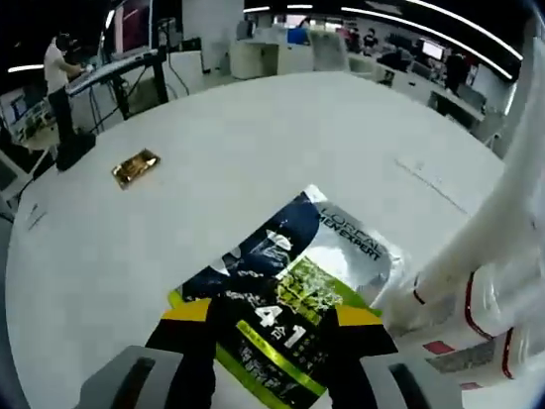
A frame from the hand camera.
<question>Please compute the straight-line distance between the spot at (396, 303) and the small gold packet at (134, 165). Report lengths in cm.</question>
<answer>30.9 centimeters</answer>
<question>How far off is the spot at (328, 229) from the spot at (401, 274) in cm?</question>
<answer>7.5 centimeters</answer>
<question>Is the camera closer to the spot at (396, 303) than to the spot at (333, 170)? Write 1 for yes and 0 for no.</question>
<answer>1</answer>
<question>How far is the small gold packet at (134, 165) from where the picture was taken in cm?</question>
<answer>22.8 centimeters</answer>
